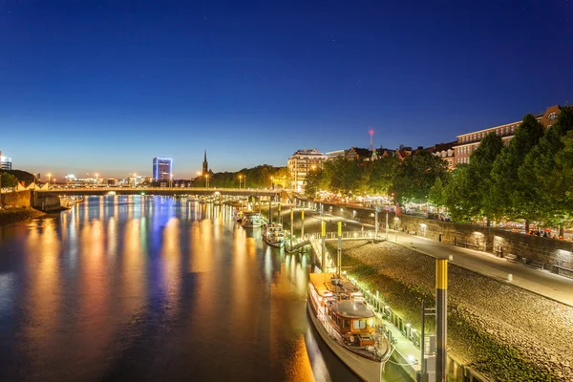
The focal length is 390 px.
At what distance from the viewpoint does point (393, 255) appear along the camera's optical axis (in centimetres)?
3659

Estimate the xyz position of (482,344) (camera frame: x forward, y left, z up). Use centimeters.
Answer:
(1864, -929, -726)

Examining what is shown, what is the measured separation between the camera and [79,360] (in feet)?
69.8

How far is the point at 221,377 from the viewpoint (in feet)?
64.5

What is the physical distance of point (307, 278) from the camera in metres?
38.8

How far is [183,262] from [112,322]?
20.3m

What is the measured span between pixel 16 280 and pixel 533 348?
4149 centimetres

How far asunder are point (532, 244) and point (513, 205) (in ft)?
13.2

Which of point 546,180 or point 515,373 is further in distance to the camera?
point 546,180

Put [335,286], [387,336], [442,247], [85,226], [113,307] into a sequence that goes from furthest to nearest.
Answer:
1. [85,226]
2. [442,247]
3. [113,307]
4. [335,286]
5. [387,336]

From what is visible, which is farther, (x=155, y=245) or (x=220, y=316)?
(x=155, y=245)

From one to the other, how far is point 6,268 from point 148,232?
1241 inches

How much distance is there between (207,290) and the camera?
1362 inches

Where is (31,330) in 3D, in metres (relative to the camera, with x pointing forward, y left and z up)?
(25.02, 16.24, -8.89)

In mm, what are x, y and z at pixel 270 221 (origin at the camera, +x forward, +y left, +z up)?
(74562, 2985, -5698)

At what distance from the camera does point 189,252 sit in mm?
53062

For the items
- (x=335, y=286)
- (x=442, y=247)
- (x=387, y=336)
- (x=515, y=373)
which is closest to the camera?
(x=515, y=373)

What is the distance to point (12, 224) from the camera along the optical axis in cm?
7975

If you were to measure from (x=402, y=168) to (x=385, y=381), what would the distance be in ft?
162

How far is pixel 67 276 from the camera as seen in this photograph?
38.8 meters

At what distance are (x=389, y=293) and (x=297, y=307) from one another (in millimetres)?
6896

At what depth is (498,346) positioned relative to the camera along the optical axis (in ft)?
59.4

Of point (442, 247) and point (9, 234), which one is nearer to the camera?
point (442, 247)
